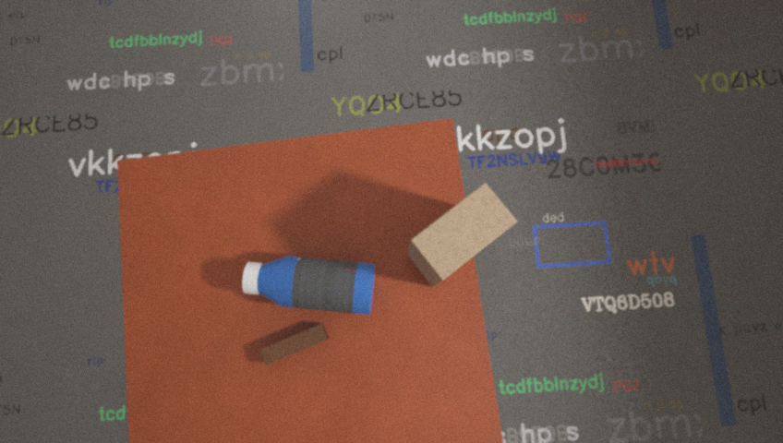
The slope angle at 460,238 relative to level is 0°.
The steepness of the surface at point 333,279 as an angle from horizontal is 12°.
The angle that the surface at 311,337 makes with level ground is 0°.
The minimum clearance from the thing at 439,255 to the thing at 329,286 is 3 centimetres.
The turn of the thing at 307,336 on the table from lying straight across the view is 22°.
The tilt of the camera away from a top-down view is 10°.
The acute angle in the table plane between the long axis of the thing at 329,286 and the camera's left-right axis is 5°.
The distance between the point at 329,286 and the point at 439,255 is 11 centimetres.
